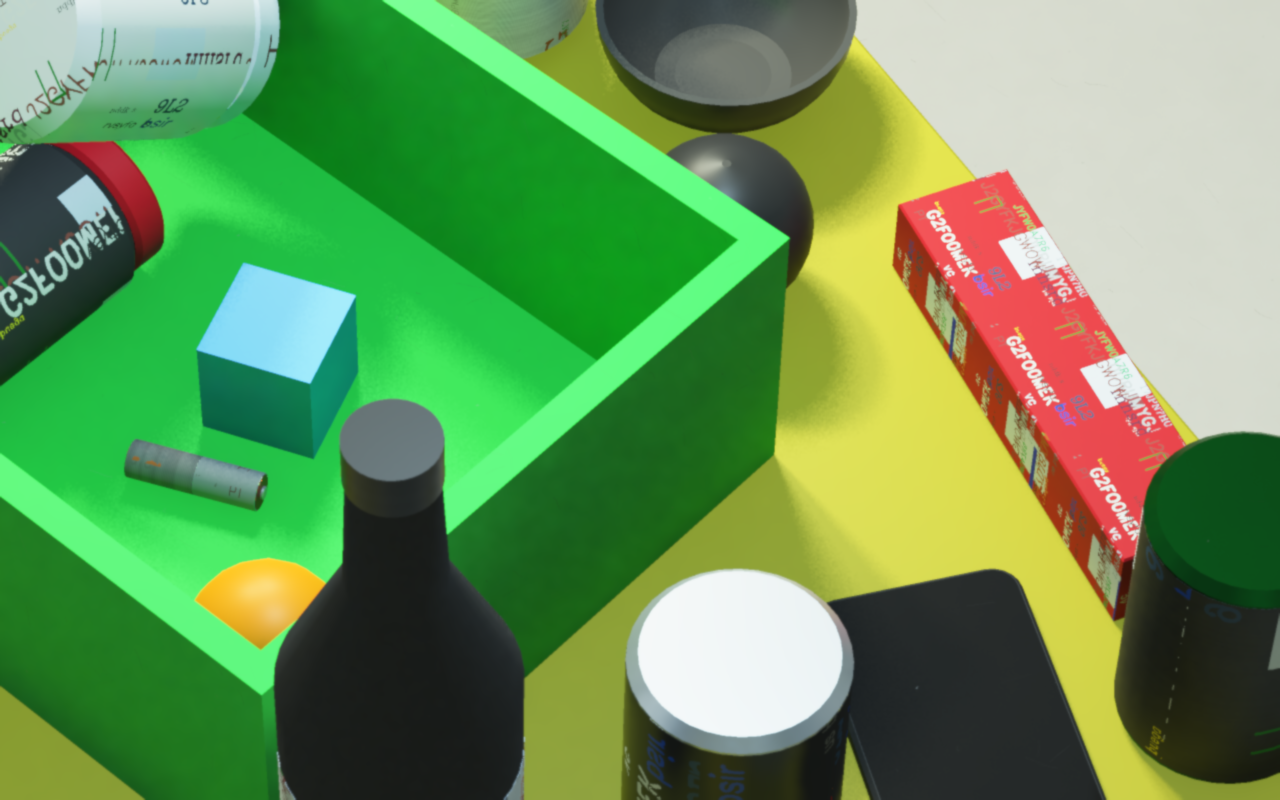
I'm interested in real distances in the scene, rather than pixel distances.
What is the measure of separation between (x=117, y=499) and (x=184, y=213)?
0.450 feet

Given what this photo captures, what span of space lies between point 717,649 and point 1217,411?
117.4 centimetres

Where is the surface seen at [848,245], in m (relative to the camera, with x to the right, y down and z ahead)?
(0.078, -0.058, 1.832)

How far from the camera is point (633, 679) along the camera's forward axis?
61.90 inches

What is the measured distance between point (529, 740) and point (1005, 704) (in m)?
0.17

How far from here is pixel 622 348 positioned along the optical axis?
1.64m

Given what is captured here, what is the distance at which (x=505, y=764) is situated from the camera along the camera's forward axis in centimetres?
147.7

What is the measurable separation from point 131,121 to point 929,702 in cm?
34.8

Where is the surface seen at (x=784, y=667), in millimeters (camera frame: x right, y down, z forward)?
(47, 86, 1573)

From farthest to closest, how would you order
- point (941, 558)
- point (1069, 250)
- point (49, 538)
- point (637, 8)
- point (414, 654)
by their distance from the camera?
point (1069, 250)
point (637, 8)
point (941, 558)
point (49, 538)
point (414, 654)

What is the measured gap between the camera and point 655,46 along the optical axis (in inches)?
74.24

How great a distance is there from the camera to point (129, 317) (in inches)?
70.82

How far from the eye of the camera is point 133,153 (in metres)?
1.85

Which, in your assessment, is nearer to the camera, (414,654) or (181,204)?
(414,654)

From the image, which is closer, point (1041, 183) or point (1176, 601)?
point (1176, 601)

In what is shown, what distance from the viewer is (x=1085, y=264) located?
2.78 m

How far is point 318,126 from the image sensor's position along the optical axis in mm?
1829
